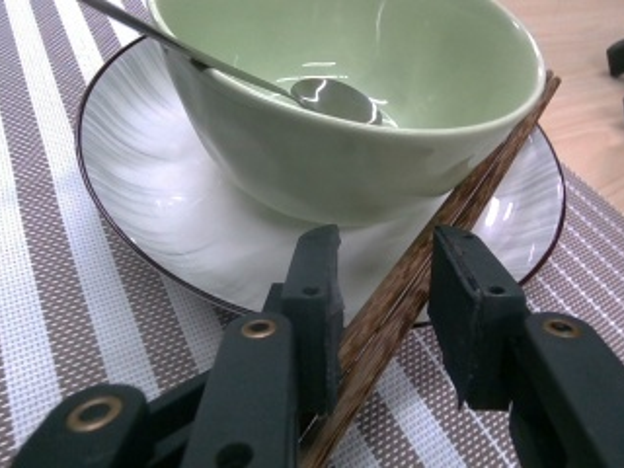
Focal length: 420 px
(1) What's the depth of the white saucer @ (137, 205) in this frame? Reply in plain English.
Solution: It's roughly 145 mm from the lens.
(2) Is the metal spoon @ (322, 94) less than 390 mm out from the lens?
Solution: Yes.
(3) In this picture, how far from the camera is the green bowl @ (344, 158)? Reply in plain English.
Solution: Its depth is about 103 mm.
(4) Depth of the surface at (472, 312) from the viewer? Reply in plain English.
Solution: Estimated at 71 mm.
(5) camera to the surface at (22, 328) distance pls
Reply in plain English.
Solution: I'd say 131 mm.
